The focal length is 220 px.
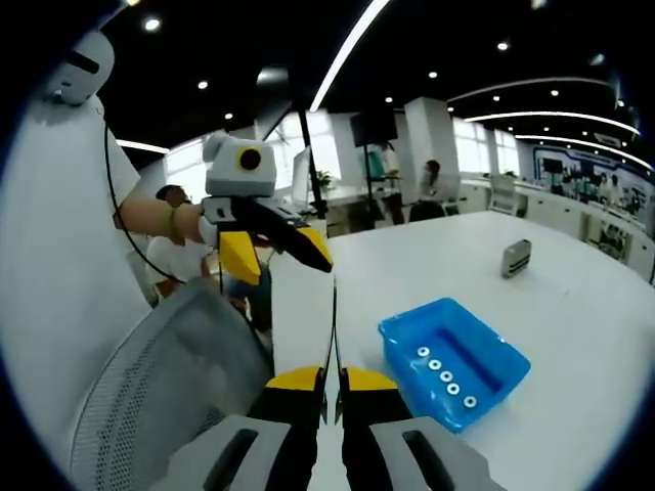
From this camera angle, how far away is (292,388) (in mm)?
76

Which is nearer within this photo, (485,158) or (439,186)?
(439,186)

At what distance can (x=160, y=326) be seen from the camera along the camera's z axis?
17.1cm

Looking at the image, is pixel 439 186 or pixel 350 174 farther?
pixel 350 174

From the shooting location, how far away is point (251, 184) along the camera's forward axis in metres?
0.205

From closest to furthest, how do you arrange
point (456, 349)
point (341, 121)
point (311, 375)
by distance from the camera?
point (311, 375) < point (456, 349) < point (341, 121)

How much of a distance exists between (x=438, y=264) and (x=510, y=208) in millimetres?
2672

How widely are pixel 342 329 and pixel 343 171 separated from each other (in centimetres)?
442.7

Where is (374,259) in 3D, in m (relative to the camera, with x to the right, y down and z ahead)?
(0.118, -0.010, 0.576)

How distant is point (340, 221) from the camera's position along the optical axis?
124.50 inches

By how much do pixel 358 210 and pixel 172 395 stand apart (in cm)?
278.4

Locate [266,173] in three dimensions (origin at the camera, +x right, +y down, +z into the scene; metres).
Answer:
(-0.067, -0.095, 0.208)

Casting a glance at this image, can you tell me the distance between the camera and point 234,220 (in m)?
0.177

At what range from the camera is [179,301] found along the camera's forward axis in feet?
0.704

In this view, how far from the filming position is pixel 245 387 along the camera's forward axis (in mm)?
218

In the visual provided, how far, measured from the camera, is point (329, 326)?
1.140 feet

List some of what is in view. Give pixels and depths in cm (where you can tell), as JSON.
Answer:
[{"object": "tweezers", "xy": [335, 327]}, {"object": "washers", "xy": [447, 377], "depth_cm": 20.6}, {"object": "blue container", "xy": [481, 349], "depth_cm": 20.7}]

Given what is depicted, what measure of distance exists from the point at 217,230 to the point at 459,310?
11.76 inches
